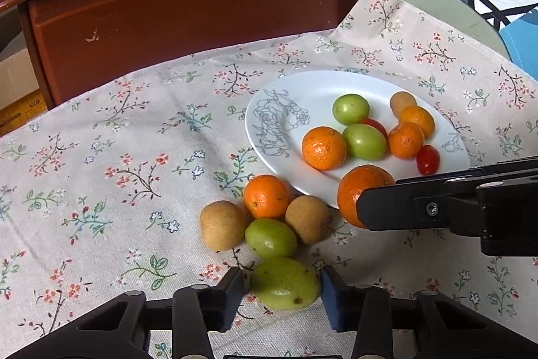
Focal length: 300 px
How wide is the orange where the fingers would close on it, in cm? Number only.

3

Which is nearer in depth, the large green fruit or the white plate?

large green fruit

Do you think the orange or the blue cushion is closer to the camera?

orange

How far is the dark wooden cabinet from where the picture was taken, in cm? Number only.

27

